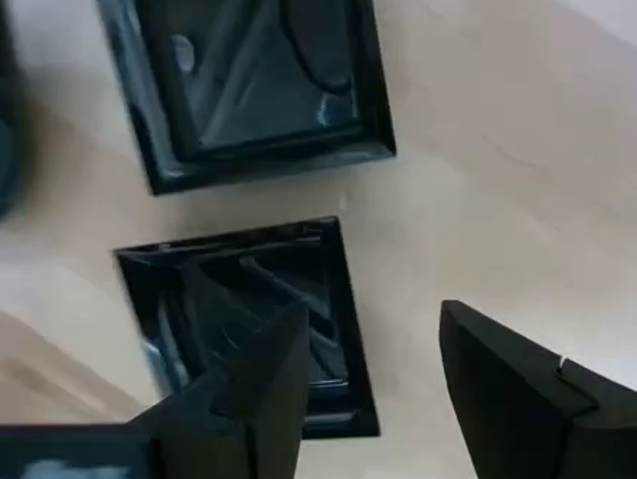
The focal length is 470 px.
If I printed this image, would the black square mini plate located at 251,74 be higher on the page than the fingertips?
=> yes
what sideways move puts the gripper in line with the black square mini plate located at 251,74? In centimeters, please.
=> 3.1 cm to the left
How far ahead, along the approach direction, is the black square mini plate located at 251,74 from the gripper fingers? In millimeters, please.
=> approx. 22 mm
